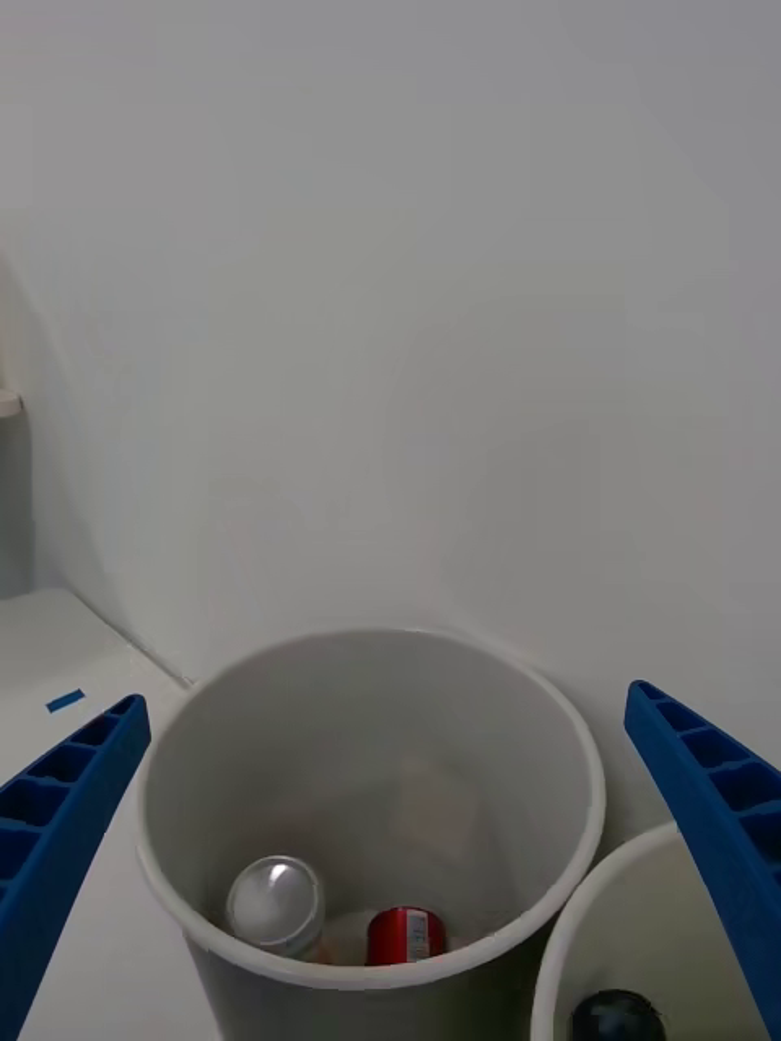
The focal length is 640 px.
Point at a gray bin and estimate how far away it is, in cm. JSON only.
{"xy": [375, 766], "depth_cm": 40.2}
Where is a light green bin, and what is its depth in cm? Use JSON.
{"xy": [650, 911], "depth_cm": 23.9}
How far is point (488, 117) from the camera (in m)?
0.285
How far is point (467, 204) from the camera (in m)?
0.304
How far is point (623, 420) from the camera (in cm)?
27.2
